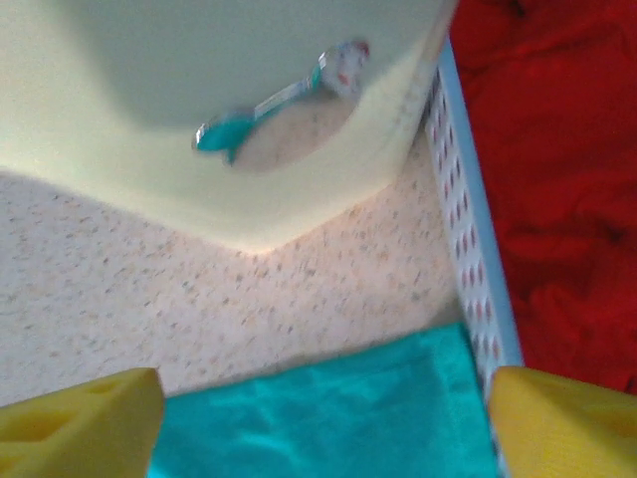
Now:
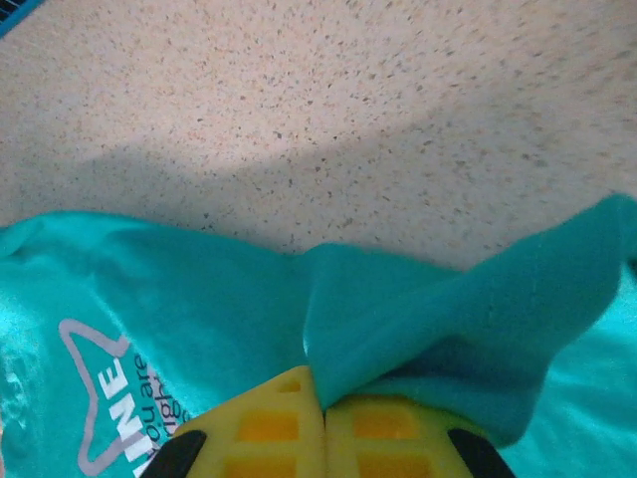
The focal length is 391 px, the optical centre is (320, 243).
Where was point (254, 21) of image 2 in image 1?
[80, 269]
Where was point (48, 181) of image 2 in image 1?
out of view
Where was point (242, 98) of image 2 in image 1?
[53, 354]
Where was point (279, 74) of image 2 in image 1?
[101, 339]
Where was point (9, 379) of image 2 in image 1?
out of view
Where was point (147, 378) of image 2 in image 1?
out of view
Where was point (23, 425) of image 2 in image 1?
out of view
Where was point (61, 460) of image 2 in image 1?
out of view
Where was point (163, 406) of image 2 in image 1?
out of view
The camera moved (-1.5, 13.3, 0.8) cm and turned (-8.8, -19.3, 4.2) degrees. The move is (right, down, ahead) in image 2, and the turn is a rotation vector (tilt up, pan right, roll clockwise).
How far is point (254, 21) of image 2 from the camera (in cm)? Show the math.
Match in image 1: (80, 269)
Lens distortion: small
Without the rotation = (80, 269) rotated by (8.8, 19.3, -4.2) degrees = (235, 220)
Shift in y = 220 - 21 = 199 px
Pixels from centre = 220 - 243 = -23 px
Depth = (focal length · move down - pixels from centre · move ahead) / shift = (391 · 13.3 - (-23) · 0.8) / 199 = (5200.3 - (-18.4)) / 199 = 5218.7 / 199 = 26.2 cm
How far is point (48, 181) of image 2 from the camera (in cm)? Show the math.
Match in image 1: out of view, so can't triangulate
Estimated depth ≈ 36.7 cm
